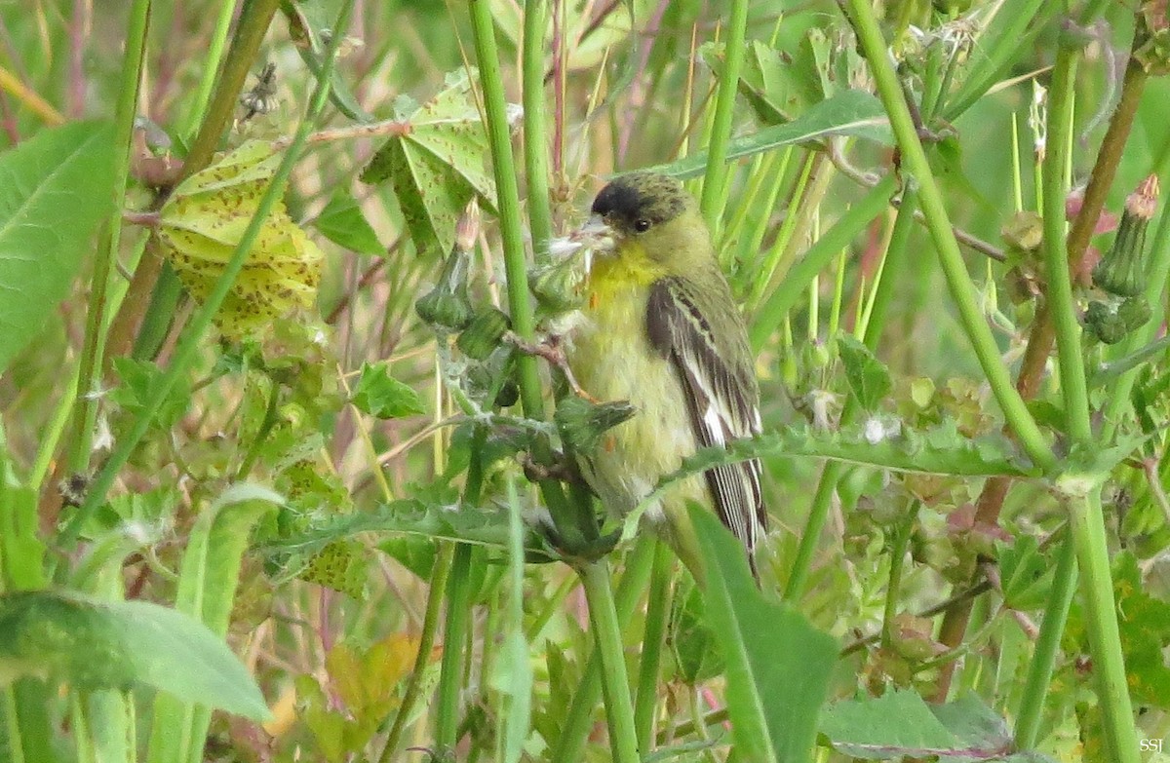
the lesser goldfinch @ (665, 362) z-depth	17.3 inches
